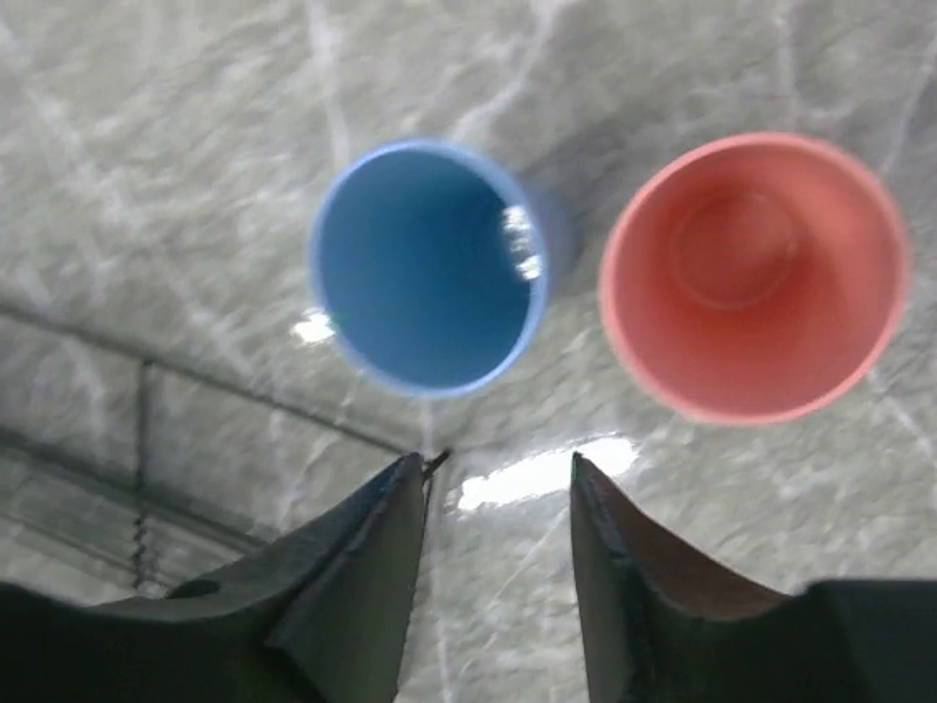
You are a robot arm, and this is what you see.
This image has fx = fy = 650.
how far is the salmon-pink cup in front of gripper along the direction its pointing
159 mm along the approach axis.
The salmon-pink cup, relative to the gripper: left side or right side?
Right.
